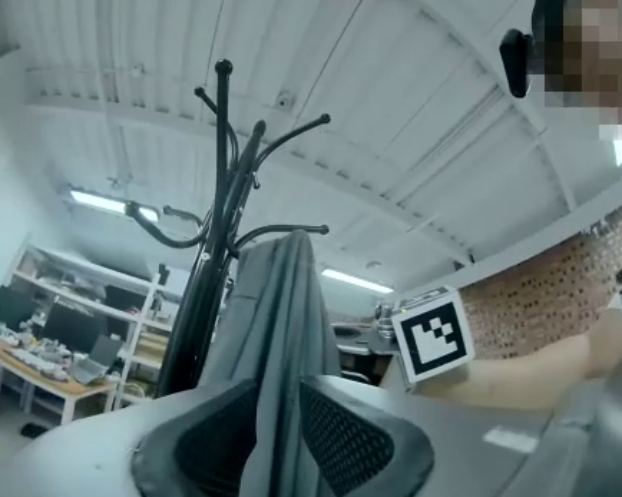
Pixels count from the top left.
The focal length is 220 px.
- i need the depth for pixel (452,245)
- 101.4 inches from the camera.
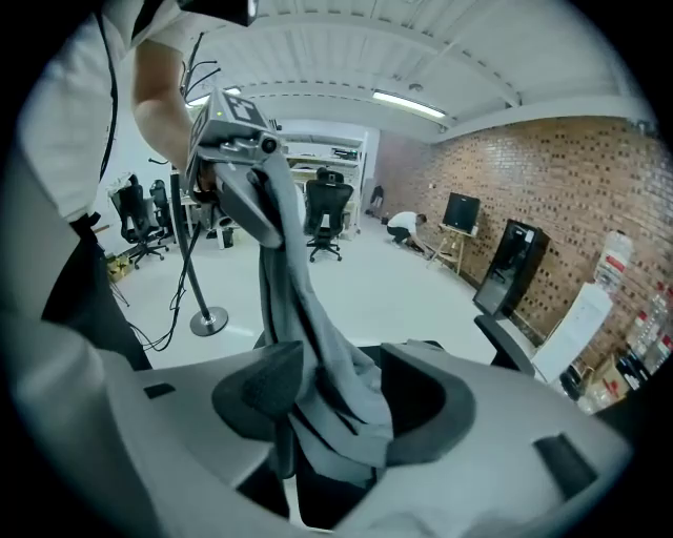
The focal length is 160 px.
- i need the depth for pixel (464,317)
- 51.6 inches from the camera.
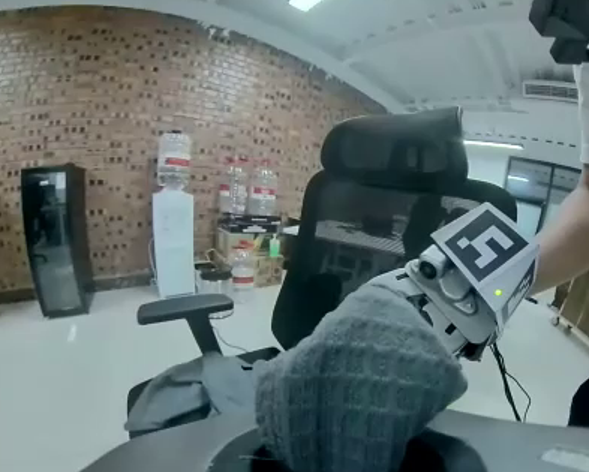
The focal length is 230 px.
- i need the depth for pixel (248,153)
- 87.7 inches from the camera.
